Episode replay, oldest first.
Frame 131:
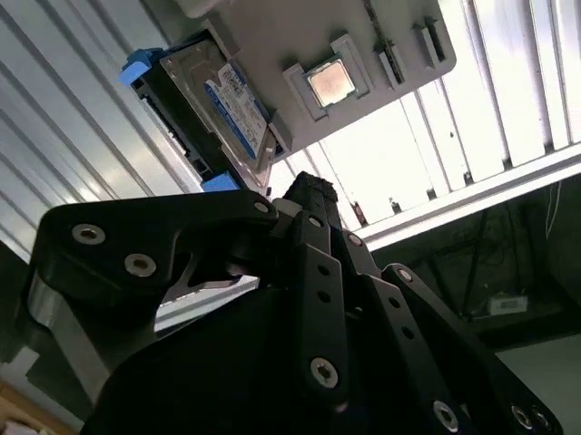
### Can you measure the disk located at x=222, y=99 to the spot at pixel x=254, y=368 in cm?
About 20.7 cm

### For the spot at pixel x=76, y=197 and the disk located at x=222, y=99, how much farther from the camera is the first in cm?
About 17.3 cm

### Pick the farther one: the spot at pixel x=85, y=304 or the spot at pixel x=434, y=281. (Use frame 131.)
The spot at pixel x=434, y=281

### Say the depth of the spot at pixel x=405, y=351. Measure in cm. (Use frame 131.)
About 7.9 cm

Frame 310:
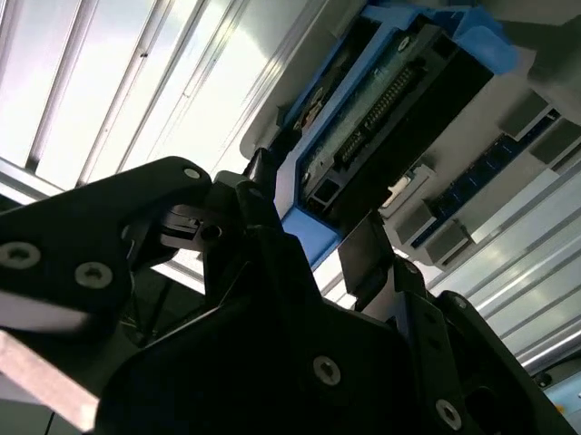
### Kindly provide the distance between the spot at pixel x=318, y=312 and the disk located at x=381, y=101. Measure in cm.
About 6.9 cm

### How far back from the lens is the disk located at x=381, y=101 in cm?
About 11.1 cm

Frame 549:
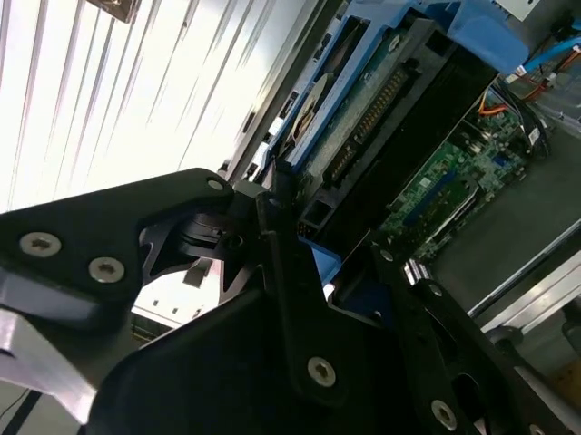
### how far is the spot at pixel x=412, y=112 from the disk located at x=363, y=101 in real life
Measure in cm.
About 1.7 cm

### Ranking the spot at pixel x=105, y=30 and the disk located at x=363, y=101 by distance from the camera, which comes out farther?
The spot at pixel x=105, y=30

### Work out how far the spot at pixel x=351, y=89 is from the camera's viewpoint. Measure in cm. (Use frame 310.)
About 14.0 cm

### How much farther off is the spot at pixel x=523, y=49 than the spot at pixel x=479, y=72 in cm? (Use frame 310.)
About 3.2 cm

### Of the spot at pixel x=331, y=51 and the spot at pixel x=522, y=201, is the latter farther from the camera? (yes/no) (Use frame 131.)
Yes

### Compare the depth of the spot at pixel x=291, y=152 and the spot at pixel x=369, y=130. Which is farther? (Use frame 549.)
The spot at pixel x=291, y=152

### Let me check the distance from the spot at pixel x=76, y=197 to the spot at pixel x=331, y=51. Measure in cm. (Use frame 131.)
About 32.6 cm

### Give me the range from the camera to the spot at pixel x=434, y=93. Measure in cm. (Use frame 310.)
About 10.6 cm

